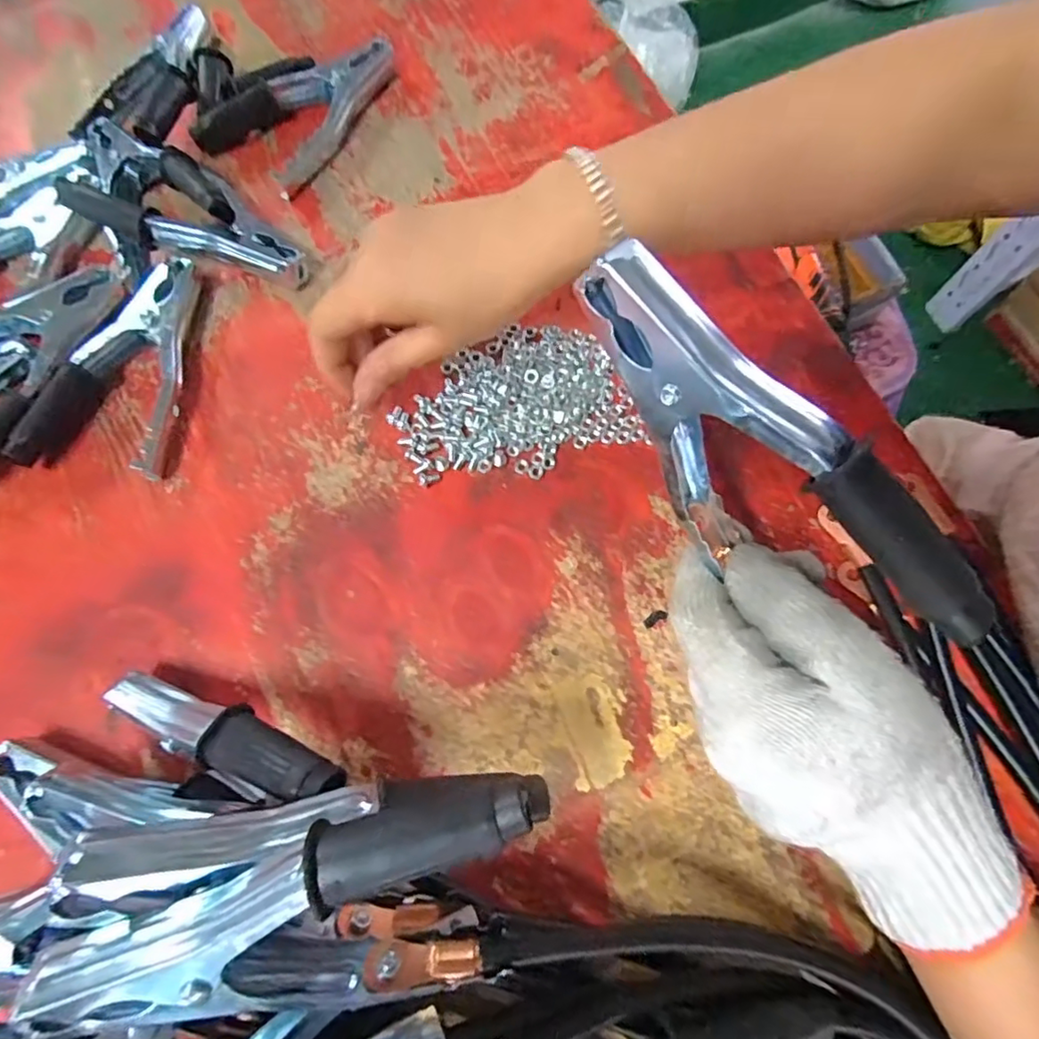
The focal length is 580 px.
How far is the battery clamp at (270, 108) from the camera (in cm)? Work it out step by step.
Opposite edges: (191, 136), (392, 48)
True size ≈ 15.1 cm
Size in the image = √((392 - 191)² + (136 - 48)²) = 219 px
Distance = focal length × true size / size in the image = 580 × 15.1 / 219 = 40.0 cm
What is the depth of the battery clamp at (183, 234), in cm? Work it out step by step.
Opposite edges: (58, 199), (308, 270)
True size ≈ 16.1 cm
Size in the image = √((308 - 58)² + (270 - 199)²) = 260 px
Distance = focal length × true size / size in the image = 580 × 16.1 / 260 = 35.9 cm
